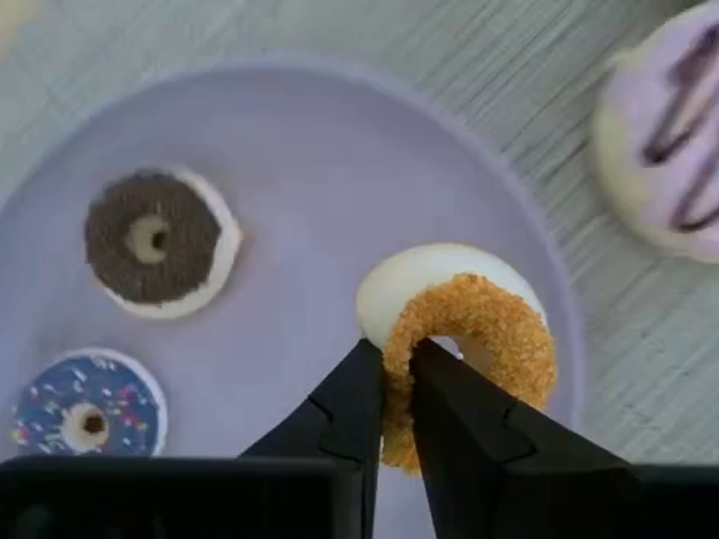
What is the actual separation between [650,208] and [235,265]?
134 mm

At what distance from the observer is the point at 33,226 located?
0.151m

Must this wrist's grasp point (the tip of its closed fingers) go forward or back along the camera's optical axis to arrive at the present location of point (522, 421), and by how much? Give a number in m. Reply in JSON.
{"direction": "back", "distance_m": 0.041}

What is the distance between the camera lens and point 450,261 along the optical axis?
10.2 cm

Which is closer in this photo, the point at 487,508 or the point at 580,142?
the point at 487,508

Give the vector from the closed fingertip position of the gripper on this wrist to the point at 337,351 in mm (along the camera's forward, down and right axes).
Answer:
(58, 8, -12)

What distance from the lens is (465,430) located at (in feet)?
0.225

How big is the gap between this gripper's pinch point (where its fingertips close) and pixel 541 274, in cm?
7.0

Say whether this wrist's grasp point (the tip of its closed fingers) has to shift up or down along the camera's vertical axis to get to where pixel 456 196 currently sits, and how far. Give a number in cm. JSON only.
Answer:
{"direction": "up", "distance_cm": 4.4}

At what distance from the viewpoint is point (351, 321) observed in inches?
6.60

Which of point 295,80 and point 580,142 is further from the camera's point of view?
point 580,142

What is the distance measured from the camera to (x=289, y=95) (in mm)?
153

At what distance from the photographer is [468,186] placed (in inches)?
6.12

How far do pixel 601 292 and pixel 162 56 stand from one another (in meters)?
0.175

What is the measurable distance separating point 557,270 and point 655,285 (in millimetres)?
49

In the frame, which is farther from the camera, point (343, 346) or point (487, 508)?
point (343, 346)

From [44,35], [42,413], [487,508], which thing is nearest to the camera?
[487,508]

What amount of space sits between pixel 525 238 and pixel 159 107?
0.400 feet

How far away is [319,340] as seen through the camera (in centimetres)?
16.8

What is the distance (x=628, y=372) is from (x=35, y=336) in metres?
0.207

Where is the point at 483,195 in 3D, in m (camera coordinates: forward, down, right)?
(0.155, -0.023, 0.038)

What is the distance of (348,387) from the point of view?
78mm

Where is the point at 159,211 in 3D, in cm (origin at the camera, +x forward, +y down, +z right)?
(14.9, -1.8, -6.3)

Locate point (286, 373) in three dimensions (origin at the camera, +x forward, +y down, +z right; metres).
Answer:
(0.168, 0.036, -0.025)

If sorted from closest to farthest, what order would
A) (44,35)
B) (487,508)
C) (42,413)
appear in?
(487,508)
(42,413)
(44,35)

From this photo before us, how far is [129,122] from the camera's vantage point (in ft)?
0.493

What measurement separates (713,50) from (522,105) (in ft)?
0.174
